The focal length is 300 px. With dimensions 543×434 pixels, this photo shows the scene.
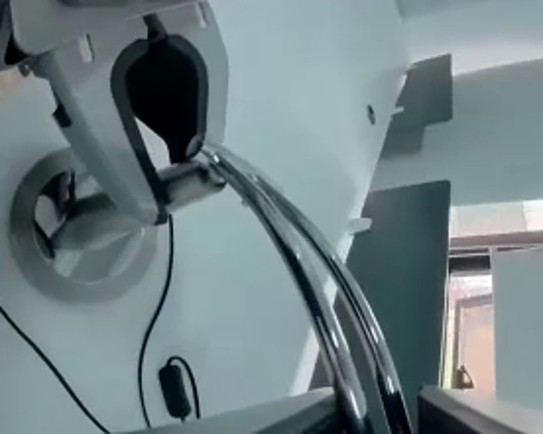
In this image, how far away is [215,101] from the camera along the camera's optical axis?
0.189 meters

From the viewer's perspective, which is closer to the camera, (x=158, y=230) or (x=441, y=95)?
(x=158, y=230)

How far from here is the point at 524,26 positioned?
1158mm

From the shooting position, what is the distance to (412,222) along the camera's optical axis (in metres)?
0.628

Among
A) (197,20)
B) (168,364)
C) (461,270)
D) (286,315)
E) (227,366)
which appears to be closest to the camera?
(197,20)

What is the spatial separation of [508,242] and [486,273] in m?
0.155

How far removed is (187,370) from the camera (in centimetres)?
37.6

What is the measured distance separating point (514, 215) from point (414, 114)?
0.547m

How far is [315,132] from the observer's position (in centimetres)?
68.9

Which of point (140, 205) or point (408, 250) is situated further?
point (408, 250)

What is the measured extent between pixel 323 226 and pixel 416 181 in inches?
21.38

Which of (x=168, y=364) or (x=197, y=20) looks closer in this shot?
(x=197, y=20)

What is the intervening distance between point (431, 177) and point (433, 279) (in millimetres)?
607

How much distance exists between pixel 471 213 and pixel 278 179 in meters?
0.646

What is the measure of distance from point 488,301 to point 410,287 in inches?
26.65

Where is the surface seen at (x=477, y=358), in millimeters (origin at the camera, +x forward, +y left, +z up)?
(773, -666, -496)

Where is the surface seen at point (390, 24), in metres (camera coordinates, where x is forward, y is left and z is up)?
(1.295, -0.509, 0.989)

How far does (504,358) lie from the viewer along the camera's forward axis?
1.604ft

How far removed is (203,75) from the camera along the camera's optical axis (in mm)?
176

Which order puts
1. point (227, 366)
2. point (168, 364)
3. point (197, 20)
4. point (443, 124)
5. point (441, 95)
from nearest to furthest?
point (197, 20) → point (168, 364) → point (227, 366) → point (441, 95) → point (443, 124)

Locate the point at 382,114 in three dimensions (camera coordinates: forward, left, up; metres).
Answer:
(1.048, -0.391, 0.396)

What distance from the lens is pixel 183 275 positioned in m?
0.407

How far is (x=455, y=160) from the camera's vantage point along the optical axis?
96.1cm
